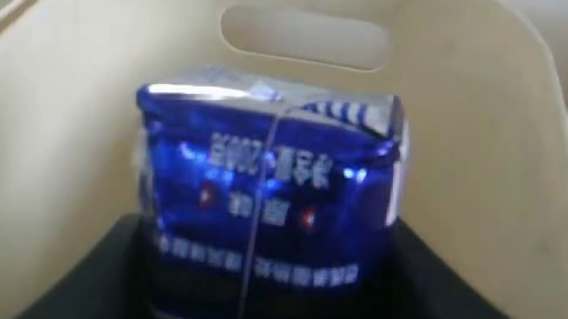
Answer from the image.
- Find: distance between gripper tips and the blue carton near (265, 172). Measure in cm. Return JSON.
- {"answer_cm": 3.9}
